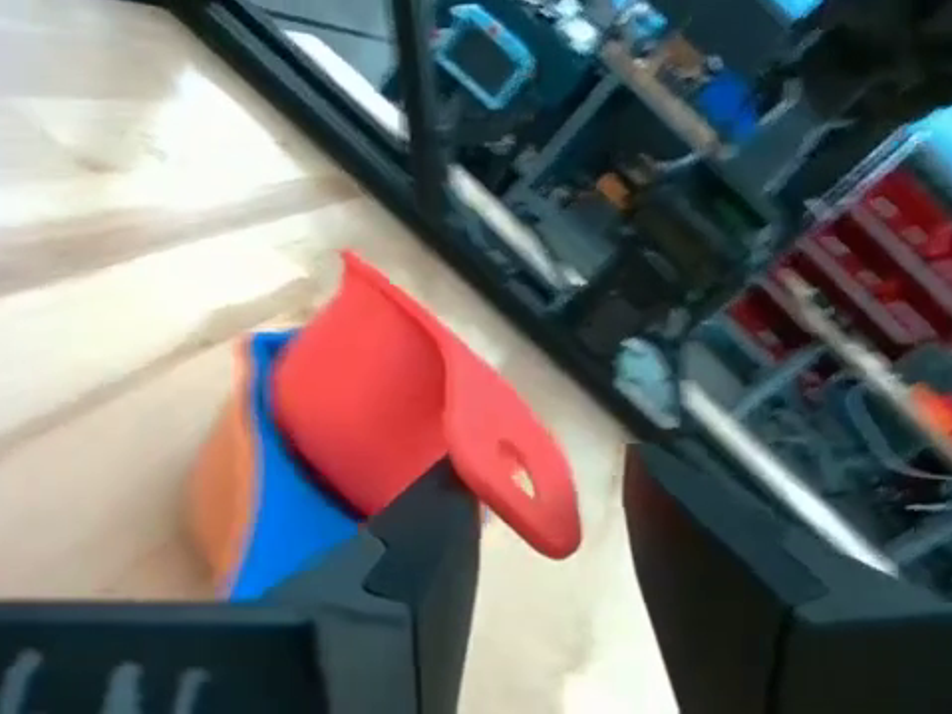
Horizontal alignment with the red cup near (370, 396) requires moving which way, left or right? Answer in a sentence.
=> To center on the red cup near (370, 396), the arm must translate left.
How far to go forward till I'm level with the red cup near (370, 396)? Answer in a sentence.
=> For the fingertips to be even with the red cup near (370, 396), the arm must advance 3.3 cm.
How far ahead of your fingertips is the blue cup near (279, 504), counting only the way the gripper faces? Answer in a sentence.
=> The forward distance from the fingertips along the gripper's pointing direction to the blue cup near (279, 504) is 3.0 cm.
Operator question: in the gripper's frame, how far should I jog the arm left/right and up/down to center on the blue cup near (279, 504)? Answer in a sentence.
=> The sideways and vertical offset from the gripper's axis to the blue cup near (279, 504) is 5.8 cm to the left and 2.7 cm down.
